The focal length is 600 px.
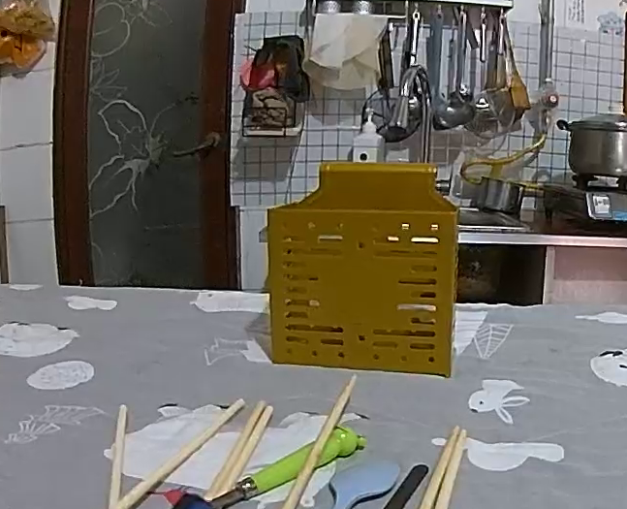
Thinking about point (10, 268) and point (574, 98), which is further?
point (10, 268)

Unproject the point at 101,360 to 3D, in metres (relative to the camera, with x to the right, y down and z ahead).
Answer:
(-0.194, 0.088, 0.508)

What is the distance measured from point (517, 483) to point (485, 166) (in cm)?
150.4

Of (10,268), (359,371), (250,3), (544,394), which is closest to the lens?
(544,394)

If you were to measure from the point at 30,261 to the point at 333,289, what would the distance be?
176.9 centimetres

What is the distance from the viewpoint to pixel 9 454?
34.0 cm

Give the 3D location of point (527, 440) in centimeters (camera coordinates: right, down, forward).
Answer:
(13.0, 11.5, 33.9)

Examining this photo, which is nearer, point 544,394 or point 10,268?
point 544,394

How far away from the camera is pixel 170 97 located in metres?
1.817

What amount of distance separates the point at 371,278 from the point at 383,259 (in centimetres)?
1.8

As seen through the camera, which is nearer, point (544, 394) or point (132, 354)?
point (544, 394)

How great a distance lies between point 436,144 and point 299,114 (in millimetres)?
416

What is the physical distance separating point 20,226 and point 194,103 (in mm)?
741

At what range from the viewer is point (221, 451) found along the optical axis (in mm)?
350

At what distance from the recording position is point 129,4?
1780 millimetres

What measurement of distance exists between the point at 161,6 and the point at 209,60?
26.6 centimetres

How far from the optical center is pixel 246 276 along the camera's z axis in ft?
6.134

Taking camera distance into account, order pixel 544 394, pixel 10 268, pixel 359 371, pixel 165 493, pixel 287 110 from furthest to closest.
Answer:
pixel 10 268 → pixel 287 110 → pixel 359 371 → pixel 544 394 → pixel 165 493

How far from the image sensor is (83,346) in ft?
1.785

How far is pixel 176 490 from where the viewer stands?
1.000ft

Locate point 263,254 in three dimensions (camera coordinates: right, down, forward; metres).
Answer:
(-0.157, -0.002, 1.853)

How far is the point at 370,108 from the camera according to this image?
171.9 centimetres

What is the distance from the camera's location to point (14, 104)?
72.48 inches
